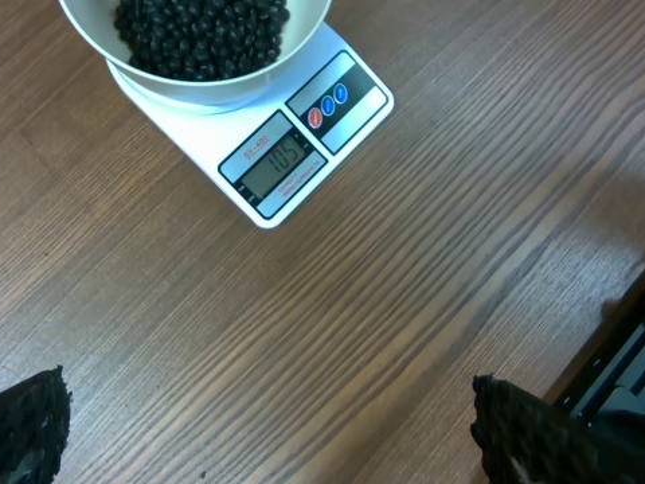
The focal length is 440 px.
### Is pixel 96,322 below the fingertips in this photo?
no

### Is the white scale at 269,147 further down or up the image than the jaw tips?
up

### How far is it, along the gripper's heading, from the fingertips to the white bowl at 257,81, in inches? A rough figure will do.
8 inches

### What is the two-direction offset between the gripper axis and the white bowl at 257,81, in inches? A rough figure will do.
1 inch to the left and 2 inches up

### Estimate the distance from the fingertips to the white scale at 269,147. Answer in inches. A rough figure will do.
10 inches

